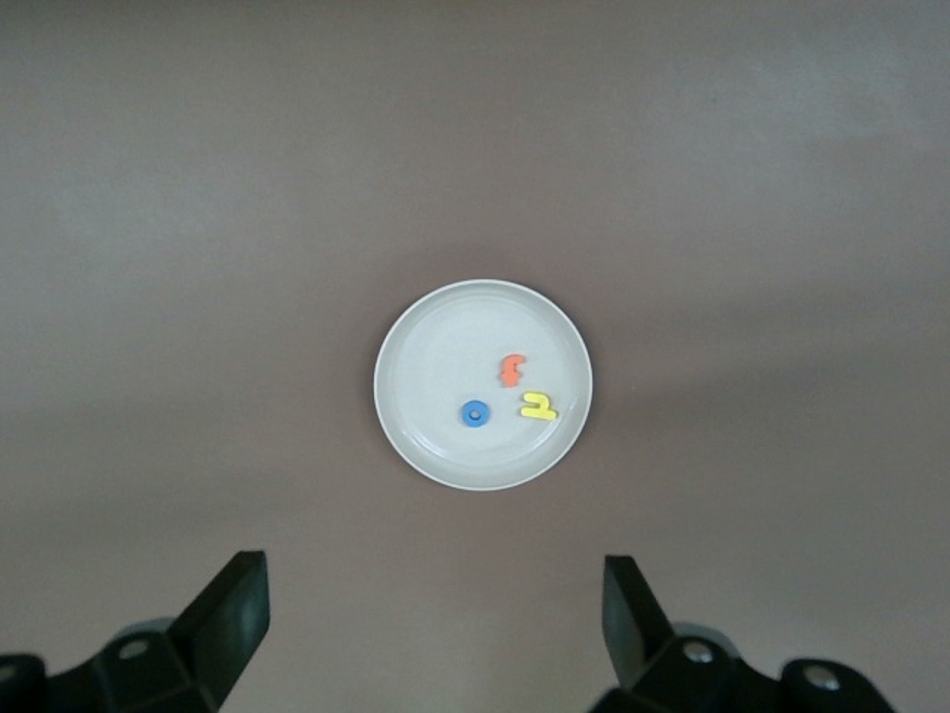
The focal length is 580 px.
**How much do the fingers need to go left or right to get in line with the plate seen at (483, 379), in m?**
Right: 0.02 meters.

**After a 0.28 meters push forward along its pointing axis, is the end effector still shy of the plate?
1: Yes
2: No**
1

